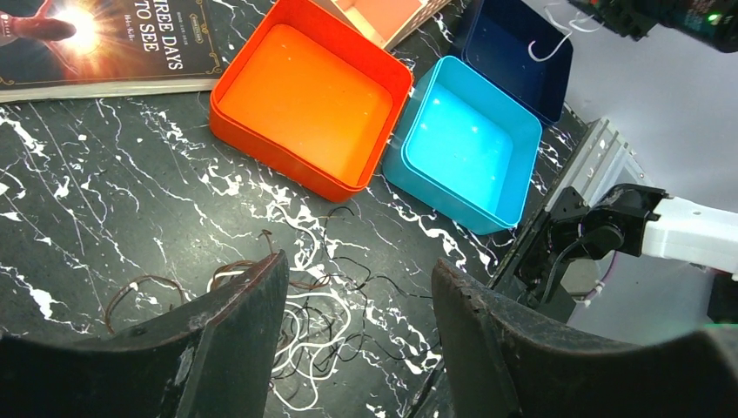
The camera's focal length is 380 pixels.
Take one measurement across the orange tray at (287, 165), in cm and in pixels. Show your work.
Physical size ~ 19.8 cm
Edges: (272, 168), (352, 27)
Apparent size = sqrt((352 - 272)**2 + (168 - 27)**2) = 162 px
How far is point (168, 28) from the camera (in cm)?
40.9
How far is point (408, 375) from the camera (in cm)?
43.8
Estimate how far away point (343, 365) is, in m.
0.41
